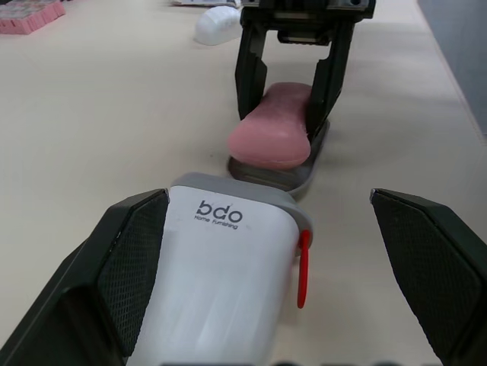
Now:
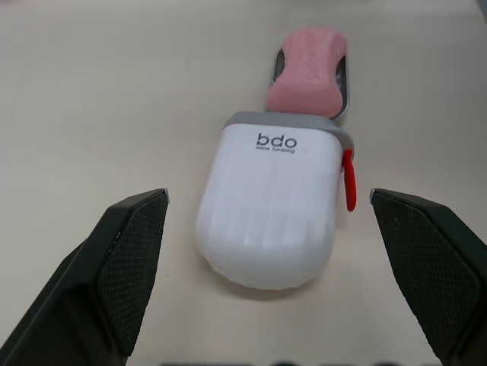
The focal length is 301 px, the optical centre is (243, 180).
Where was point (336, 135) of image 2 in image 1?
[291, 213]
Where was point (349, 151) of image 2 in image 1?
[307, 233]
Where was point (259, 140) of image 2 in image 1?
[201, 209]
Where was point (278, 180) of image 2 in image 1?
[209, 261]
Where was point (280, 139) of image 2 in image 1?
[224, 210]
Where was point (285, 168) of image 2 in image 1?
[222, 247]
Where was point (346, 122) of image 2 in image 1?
[314, 195]
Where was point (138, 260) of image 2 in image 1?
on the gripper
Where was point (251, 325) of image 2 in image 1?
out of view
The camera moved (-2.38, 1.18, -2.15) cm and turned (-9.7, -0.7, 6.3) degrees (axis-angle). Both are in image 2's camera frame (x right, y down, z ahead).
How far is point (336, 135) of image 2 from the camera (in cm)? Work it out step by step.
Match in image 1: (291, 213)
Lens distortion: small
With the camera's turn undone = (291, 213) rotated by (9.7, 0.7, -6.3) degrees = (295, 156)
Parallax in x = 295 - 336 = -41 px
Pixels from centre = 295 - 243 = 52 px
Depth = (focal length * move right - pixels from centre * move ahead) / parallax = (301 * (-2.38) - 52 * (-2.15)) / (-41) = (-716.38 - (-111.8)) / (-41) = -604.58 / (-41) = 14.7 cm
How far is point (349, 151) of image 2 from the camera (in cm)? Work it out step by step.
Match in image 1: (307, 233)
Lens distortion: small
With the camera's turn undone = (307, 233) rotated by (9.7, 0.7, -6.3) degrees = (313, 174)
Parallax in x = 313 - 349 = -36 px
Pixels from centre = 313 - 243 = 70 px
Depth = (focal length * move right - pixels from centre * move ahead) / parallax = (301 * (-2.38) - 70 * (-2.15)) / (-36) = (-716.38 - (-150.5)) / (-36) = -565.88 / (-36) = 15.7 cm
